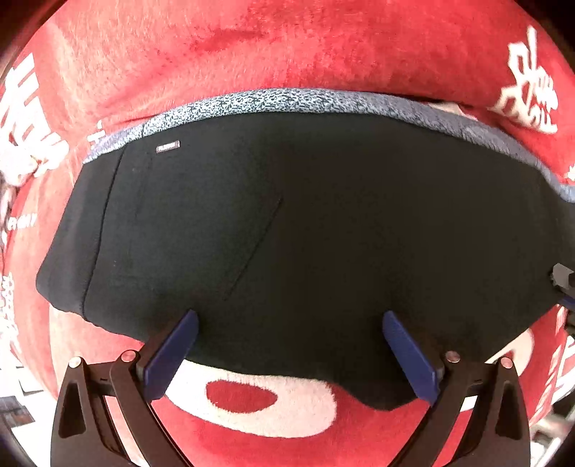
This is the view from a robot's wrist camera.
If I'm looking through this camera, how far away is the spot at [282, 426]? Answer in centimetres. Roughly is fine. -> 10 centimetres
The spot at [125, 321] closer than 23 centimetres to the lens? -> Yes
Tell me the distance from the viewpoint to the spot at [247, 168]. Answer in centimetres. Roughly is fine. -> 13 centimetres
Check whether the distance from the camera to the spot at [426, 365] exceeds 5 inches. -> No
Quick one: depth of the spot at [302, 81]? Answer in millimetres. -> 168 millimetres
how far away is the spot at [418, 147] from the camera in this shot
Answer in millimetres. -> 132 millimetres
